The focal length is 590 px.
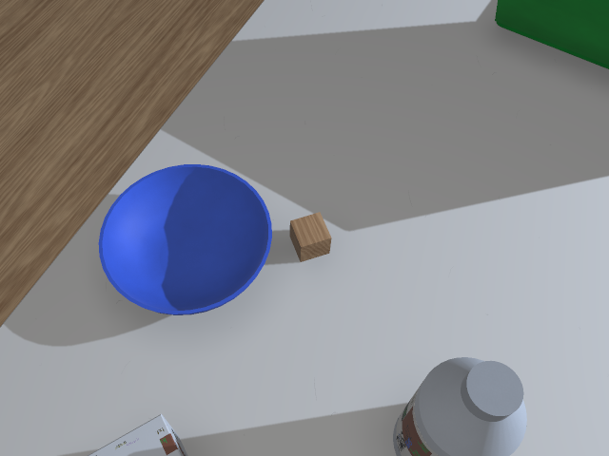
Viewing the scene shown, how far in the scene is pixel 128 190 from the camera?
51.2cm

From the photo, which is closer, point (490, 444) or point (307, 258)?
point (490, 444)

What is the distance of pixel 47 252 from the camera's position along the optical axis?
1537mm

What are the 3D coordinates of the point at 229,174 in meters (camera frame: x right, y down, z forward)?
(-0.067, -0.048, 0.523)

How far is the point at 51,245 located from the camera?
1.548m

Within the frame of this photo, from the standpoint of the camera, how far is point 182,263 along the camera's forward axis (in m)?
0.517

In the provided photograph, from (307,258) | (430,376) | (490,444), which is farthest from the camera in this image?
(307,258)

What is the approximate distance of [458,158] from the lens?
58.9 centimetres

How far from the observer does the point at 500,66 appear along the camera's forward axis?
0.655 metres

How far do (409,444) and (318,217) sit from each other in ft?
0.666

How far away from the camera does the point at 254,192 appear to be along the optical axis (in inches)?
20.22

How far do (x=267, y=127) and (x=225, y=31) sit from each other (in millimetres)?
1506

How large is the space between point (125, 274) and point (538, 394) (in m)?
0.347

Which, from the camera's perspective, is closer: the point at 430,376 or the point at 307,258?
the point at 430,376

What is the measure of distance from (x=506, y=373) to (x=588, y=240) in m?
0.269

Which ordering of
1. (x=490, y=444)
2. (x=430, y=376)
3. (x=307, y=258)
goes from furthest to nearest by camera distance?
(x=307, y=258)
(x=430, y=376)
(x=490, y=444)

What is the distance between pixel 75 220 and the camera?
5.213 ft

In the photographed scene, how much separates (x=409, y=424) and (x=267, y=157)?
11.71 inches

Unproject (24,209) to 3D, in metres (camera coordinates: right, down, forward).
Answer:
(-0.780, -0.052, 1.604)

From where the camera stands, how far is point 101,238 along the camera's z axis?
0.486 m

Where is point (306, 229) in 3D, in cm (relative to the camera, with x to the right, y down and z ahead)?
(0.2, 0.1, 51.0)

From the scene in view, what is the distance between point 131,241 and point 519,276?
341mm
